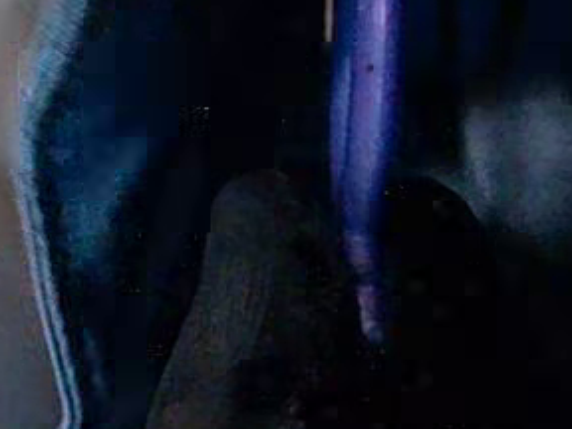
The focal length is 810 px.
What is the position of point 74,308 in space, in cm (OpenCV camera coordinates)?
(-2.6, 1.2, 10.1)

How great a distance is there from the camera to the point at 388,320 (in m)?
0.070

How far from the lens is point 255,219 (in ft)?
0.227

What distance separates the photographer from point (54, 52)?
0.079 m

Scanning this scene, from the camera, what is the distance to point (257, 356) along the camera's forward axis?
2.51 inches

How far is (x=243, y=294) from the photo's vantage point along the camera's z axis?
2.58 inches

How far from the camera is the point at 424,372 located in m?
0.065

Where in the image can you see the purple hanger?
[364,58]

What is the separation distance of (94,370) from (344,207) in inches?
1.95

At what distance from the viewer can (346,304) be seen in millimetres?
70

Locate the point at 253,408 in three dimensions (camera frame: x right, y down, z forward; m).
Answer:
(-0.003, 0.015, 0.063)

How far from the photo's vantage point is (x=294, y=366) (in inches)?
2.53
